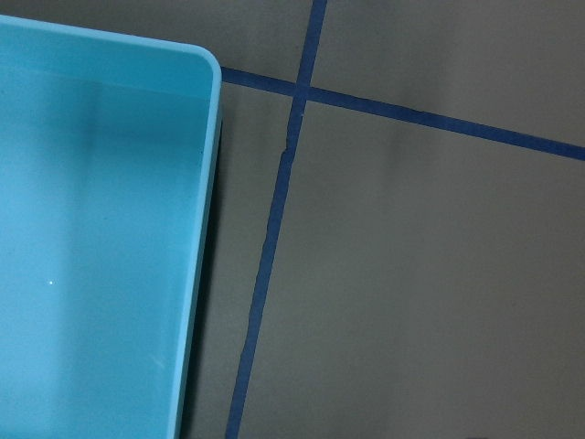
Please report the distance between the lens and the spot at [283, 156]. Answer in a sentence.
The spot at [283, 156] sits 322 mm from the camera.
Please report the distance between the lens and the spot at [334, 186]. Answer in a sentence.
The spot at [334, 186] sits 327 mm from the camera.
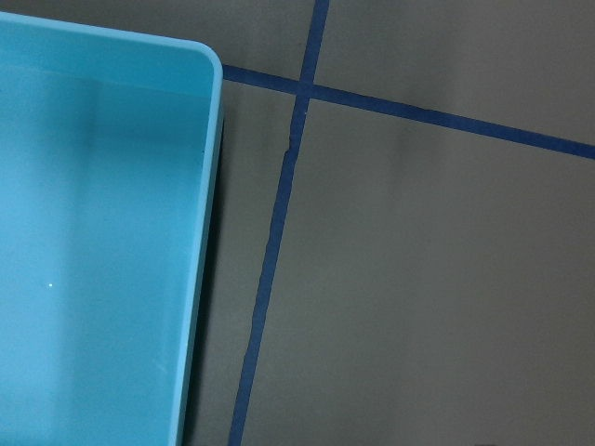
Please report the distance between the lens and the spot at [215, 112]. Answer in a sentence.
The spot at [215, 112] sits 218 mm from the camera.
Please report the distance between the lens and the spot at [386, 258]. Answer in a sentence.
The spot at [386, 258] sits 334 mm from the camera.
